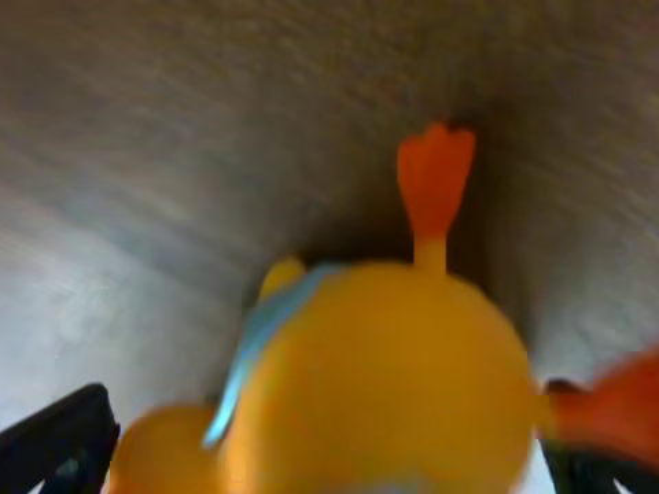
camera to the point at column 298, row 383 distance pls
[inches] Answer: 2.7 inches
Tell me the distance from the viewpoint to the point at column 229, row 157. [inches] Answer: 4.2 inches
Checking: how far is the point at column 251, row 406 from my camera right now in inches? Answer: 2.7 inches
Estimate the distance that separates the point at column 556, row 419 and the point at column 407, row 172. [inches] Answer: 2.3 inches
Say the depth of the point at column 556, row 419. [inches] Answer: 3.4 inches
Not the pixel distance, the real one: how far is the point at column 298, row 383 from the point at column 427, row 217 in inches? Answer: 1.6 inches
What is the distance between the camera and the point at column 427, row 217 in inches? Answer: 3.5 inches
